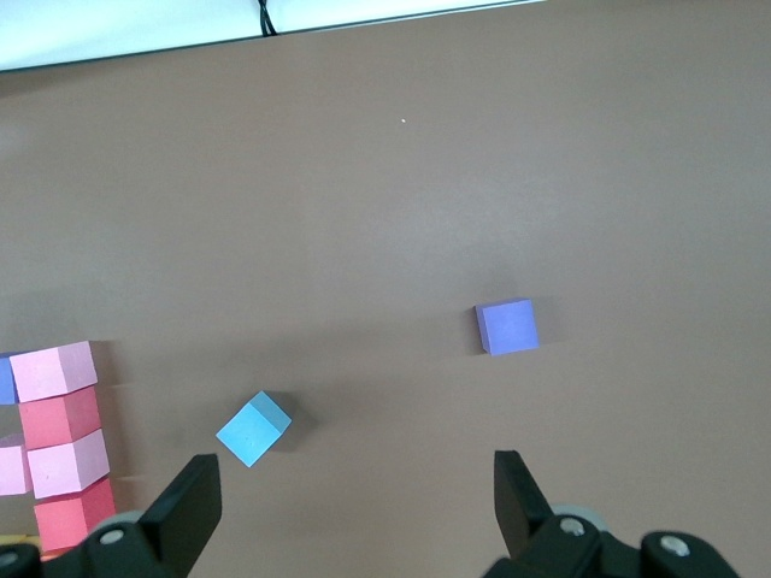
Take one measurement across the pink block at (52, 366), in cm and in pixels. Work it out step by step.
Real size ≈ 5.8 cm
Edge pixels: (49, 349), (58, 394)
Apparent size = √((58 - 49)² + (394 - 349)²) = 46 px
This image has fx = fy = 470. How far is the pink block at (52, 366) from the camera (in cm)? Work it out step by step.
Distance from the camera = focal length · real size / apparent size = 470 · 5.8 / 46 = 59.3 cm
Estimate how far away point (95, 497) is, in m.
0.613
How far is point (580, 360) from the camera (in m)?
0.623
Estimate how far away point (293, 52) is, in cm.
61.7
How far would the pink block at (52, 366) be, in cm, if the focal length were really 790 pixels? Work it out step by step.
Distance from the camera = focal length · real size / apparent size = 790 · 5.8 / 46 = 99.6 cm
